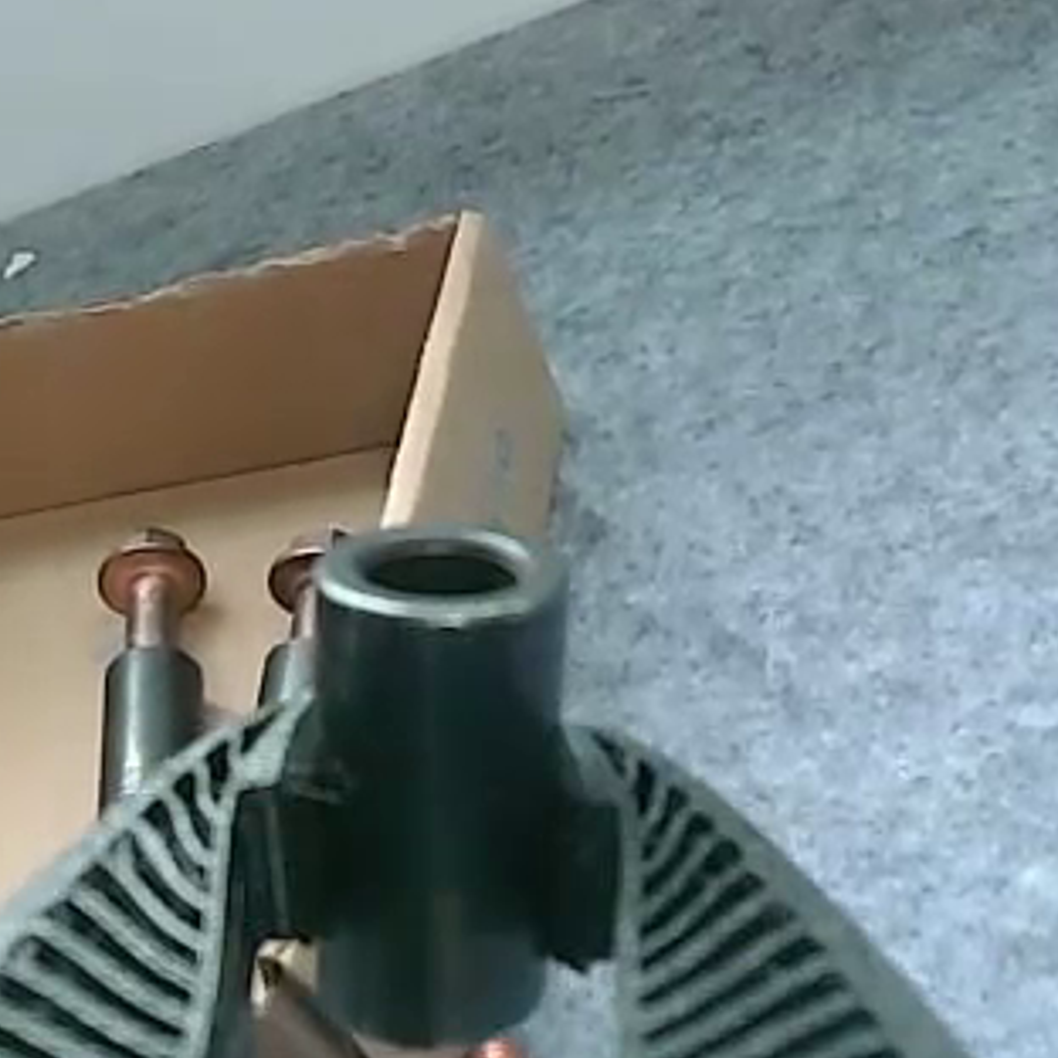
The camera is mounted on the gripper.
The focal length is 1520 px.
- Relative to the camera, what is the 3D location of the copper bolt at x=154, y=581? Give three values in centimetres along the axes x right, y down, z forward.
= (-7.3, 2.4, 29.8)
